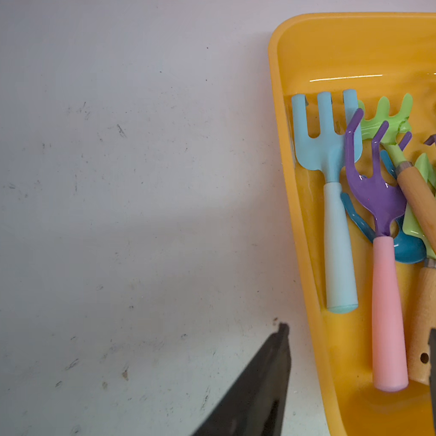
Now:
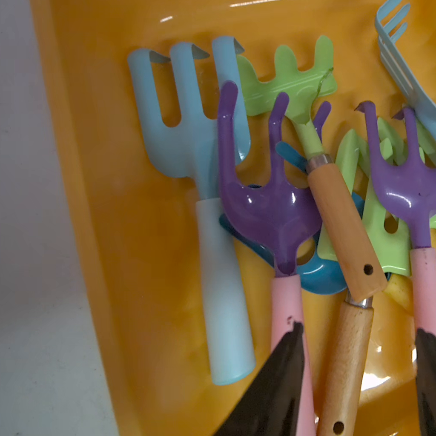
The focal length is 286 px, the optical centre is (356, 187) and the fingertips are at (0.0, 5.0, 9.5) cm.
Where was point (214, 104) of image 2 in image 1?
[343, 125]
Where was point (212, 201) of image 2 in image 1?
[336, 184]
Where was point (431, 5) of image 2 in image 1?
out of view
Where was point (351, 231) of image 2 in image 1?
[432, 207]
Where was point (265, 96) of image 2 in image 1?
[367, 129]
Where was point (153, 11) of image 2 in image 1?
[306, 75]
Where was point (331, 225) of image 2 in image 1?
[415, 203]
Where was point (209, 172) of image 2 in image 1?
[335, 166]
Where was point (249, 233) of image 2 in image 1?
[360, 205]
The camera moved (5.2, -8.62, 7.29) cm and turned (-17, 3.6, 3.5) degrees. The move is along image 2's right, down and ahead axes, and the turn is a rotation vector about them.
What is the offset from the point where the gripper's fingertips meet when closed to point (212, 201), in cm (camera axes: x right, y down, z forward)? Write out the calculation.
Match in image 1: (336, 184)
Lens distortion: small
Corrected for the turn = (336, 184) rotated by (17, -3.6, -3.5) degrees = (313, 98)
Parallax in y = 98 - 201 = -103 px
Pixels from centre = 98 - 187 = -89 px
Depth = (focal length · move down - pixels from centre · move ahead) / parallax = (286 · (-8.62) - (-89) · 7.29) / (-103) = (-2465.32 - (-648.81)) / (-103) = -1816.51 / (-103) = 17.6 cm
Right of the camera = (x - centre x) · depth / focal length = (212 - 356) · 17.6 / 286 = -8.9 cm
Down from the camera = (y - centre y) · depth / focal length = (201 - 187) · 17.6 / 286 = 0.9 cm
From the fingertips = (right, down, depth) - fingertips = (-8.9, 0.9, 17.6) - (0.0, 5.0, 9.5) = (-8.9, -4.1, 8.1) cm
Would the fingertips close on that exact spot? no
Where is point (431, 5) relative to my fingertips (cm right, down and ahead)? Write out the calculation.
Match in image 1: out of view, so can't triangulate
Depth by eye ≈ 23.7 cm
Right of the camera ≈ 6.3 cm
Down from the camera ≈ -14.1 cm
From the fingertips = (right, down, depth) - fingertips = (6.3, -14.1, 23.7) - (0.0, 5.0, 9.5) = (6.3, -19.1, 14.2) cm
Would the fingertips close on that exact spot? no
